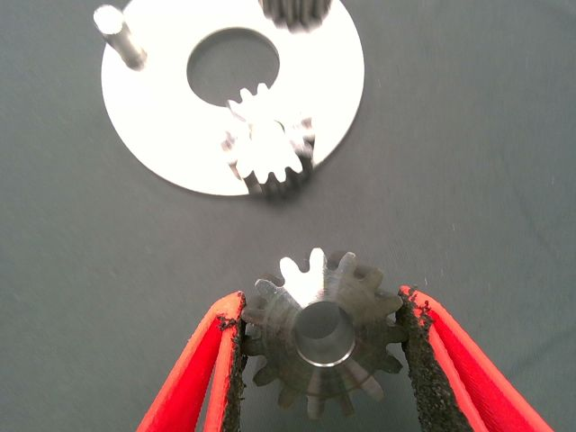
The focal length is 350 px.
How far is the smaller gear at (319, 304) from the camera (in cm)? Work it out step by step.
Actual size ≈ 3.5 cm
Edges: (313, 250), (331, 398)
Size in pixels = √((331 - 313)² + (398 - 250)²) = 149 px
Depth = focal length · actual size / size in pixels = 350 · 3.5 / 149 = 8.2 cm
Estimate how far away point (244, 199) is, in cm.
17.5
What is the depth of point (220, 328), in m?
0.080
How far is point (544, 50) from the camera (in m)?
0.196
